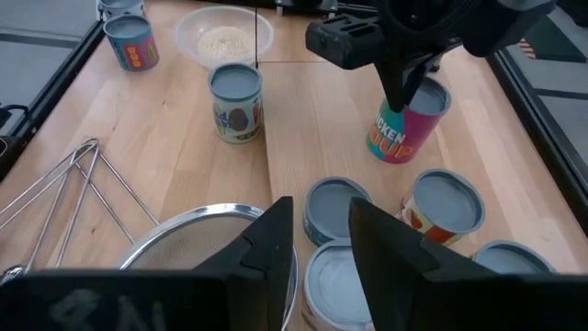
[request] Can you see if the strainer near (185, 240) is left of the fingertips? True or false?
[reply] true
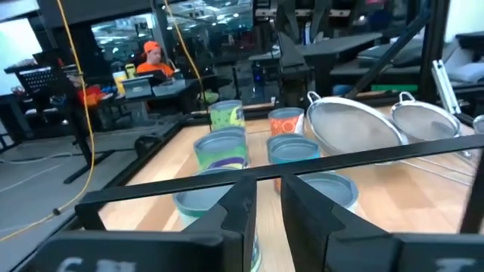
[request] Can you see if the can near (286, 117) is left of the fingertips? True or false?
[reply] false
